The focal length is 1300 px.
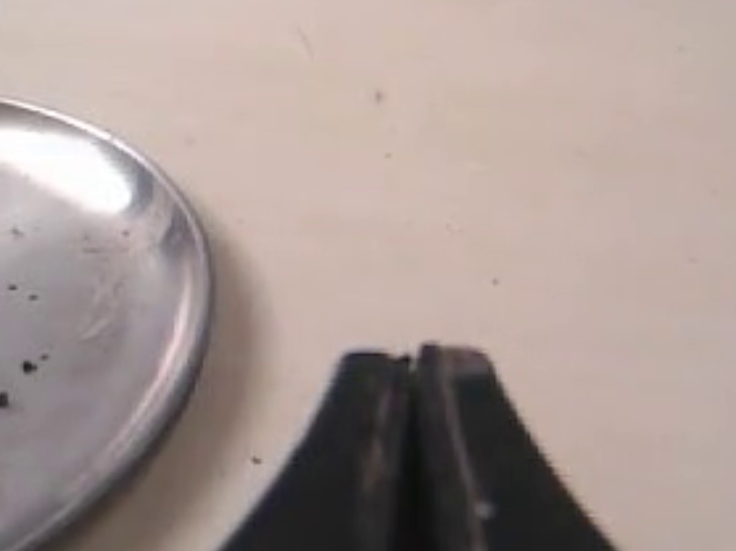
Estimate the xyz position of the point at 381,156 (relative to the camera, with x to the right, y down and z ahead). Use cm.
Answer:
(0.5, -4.5, 49.5)

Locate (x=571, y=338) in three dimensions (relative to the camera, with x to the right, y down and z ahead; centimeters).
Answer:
(6.4, 2.0, 41.5)

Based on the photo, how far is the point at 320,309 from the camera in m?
0.423

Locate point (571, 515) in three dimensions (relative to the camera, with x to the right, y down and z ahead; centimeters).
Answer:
(1.4, 1.6, 9.0)

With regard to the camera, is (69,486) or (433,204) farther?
(433,204)

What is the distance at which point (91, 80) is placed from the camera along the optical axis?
527 mm

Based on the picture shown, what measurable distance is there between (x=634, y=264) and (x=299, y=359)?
0.123 meters

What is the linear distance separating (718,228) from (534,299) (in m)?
0.083

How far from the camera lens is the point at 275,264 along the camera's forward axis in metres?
0.441

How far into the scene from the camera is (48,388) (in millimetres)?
386

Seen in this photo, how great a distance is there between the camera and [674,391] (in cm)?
39.8

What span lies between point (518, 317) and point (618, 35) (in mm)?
211

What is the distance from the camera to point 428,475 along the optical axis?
9.6cm

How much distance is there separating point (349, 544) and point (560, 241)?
0.378 metres

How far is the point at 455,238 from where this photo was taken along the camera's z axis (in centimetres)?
45.4

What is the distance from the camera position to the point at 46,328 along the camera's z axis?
0.406 m

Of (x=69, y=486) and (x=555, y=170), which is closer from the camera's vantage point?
(x=69, y=486)

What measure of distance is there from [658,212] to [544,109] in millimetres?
79

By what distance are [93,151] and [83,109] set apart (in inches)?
1.92

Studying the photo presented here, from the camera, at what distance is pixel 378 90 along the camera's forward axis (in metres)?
0.533
